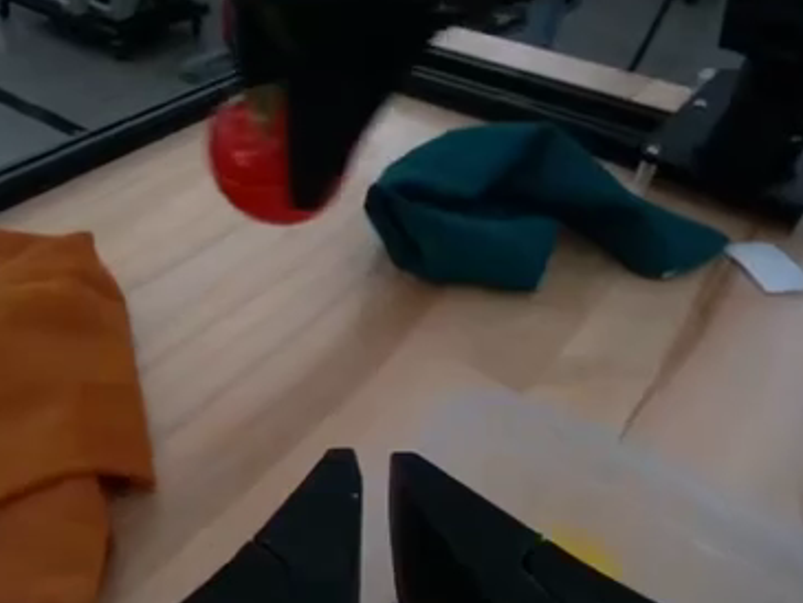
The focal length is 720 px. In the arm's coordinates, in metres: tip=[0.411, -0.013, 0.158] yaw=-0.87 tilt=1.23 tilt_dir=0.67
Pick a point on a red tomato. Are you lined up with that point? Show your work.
Red tomato: pixel (245, 137)
Going straight down, the gripper lands: below the picture
Gap right in the picture: about -0.031 m
Gap up in the picture: about 0.170 m
Picture right, in the arm's axes = (cos(yaw), sin(yaw)) = (cos(-0.87), sin(-0.87)) = (0.645, -0.764)
Picture up, in the arm's axes = (-sin(yaw), cos(yaw)) = (0.764, 0.645)
Move = gap right * picture right + gap up * picture up = -0.031 * (0.645, -0.764) + 0.170 * (0.764, 0.645) = (0.110, 0.133) m
Target = tip + move = (0.411, -0.013) + (0.110, 0.133) = (0.521, 0.120) m
Distance to move = sqrt(0.110^2 + 0.133^2) = 0.173 m
Lined up (within 0.02 m)? 0.173 >= 0.02, so no
